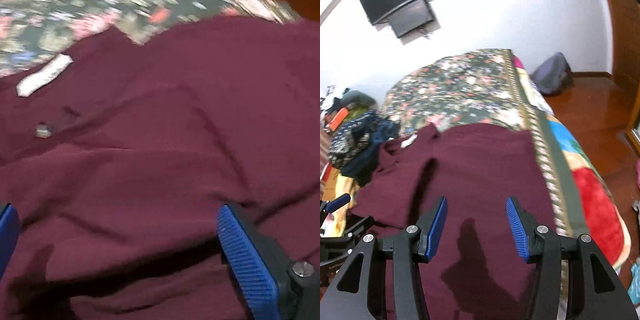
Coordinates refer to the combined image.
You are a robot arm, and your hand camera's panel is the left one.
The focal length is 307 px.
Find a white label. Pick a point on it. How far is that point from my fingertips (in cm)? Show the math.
Where the fingertips would meet: at (118, 207), depth ≈ 13.1 cm
White label: at (43, 74), depth ≈ 32.2 cm
Forward = object depth − fingertip depth = 32.2 − 13.1 = 19.1 cm
Right of the fingertips ≈ -8.2 cm
Down from the fingertips ≈ -9.2 cm
Total distance = √(forward² + right² + down²) = √(19.1² + (-8.2)² + (-9.2)²) = 22.7 cm
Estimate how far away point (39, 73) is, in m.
0.326
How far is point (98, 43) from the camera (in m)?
0.314
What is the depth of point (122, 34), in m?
0.313
